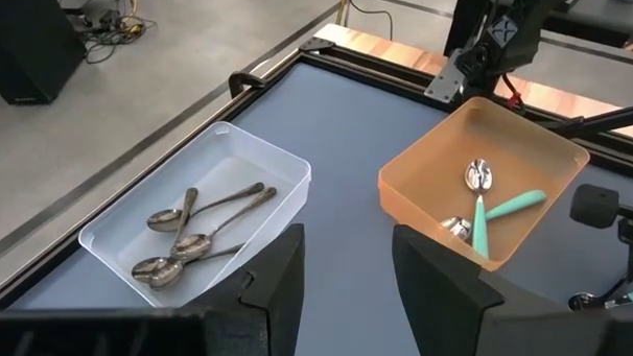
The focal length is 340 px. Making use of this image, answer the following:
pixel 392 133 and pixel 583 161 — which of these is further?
pixel 392 133

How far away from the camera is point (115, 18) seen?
8.825 ft

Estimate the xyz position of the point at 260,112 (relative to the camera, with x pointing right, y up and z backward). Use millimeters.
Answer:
(-106, 125, -643)

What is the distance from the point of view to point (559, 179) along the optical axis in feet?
1.669

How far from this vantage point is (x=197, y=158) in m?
0.534

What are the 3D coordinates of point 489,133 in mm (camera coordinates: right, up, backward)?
(291, 76, -566)

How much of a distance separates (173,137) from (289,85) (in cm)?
137.4

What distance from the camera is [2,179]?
5.474 ft

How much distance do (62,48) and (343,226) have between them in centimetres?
251.7

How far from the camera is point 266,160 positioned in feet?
1.717

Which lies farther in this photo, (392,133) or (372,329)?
(392,133)

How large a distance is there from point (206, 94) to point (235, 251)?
184.5 cm

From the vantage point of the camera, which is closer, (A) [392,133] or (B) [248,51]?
(A) [392,133]

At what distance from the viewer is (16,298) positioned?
1.380ft

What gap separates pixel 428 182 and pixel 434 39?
93.83 inches

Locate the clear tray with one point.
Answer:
[208,214]

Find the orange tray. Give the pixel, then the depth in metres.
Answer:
[421, 176], 0.527 metres

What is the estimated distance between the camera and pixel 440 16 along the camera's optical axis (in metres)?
2.765

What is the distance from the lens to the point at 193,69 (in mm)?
2274
